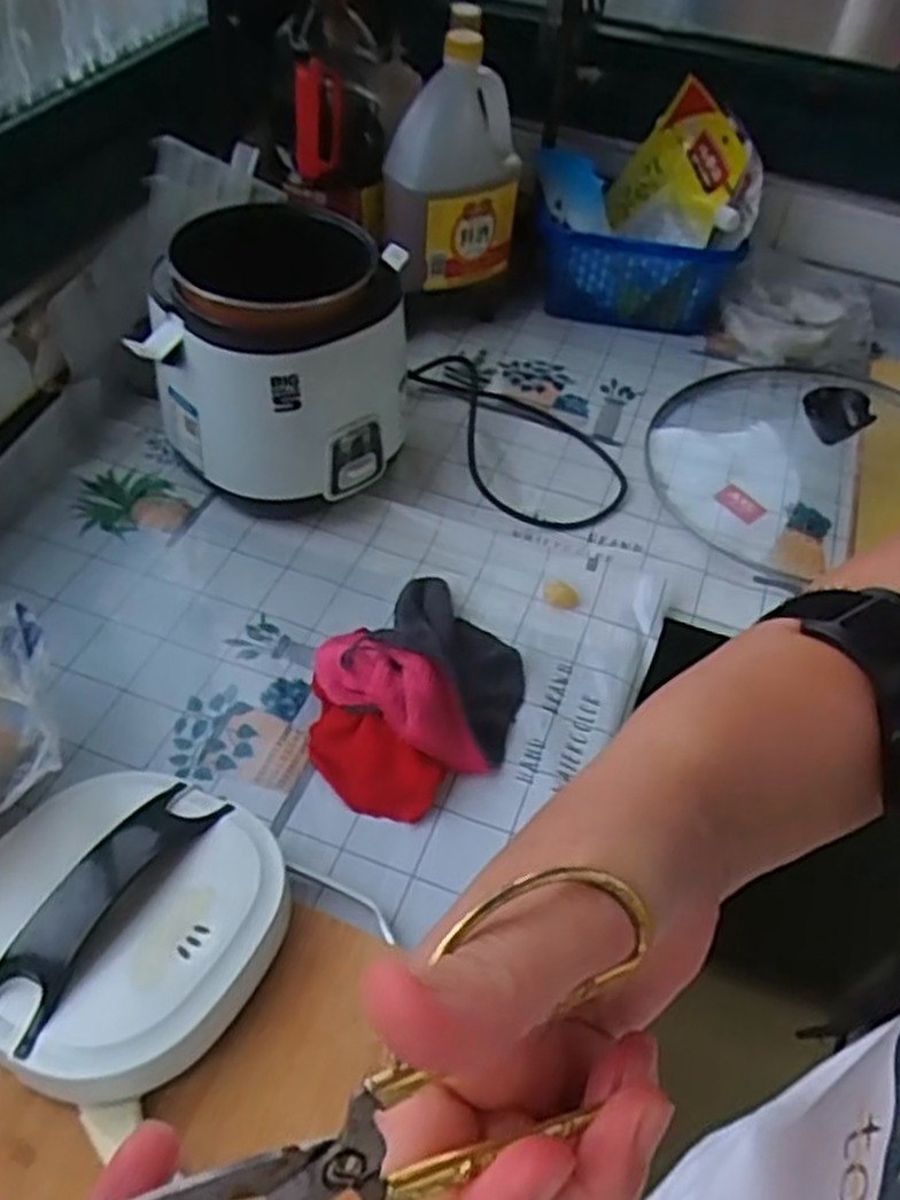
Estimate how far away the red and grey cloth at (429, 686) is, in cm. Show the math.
Opposite edges: (322, 777), (508, 644)
Physical size ≈ 16.2 cm
Size in pixels = √((508 − 322)² + (777 − 644)²) = 229 px
Focal length ≈ 900 px
Distance = focal length × physical size / size in pixels = 900 × 16.2 / 229 = 63.7 cm
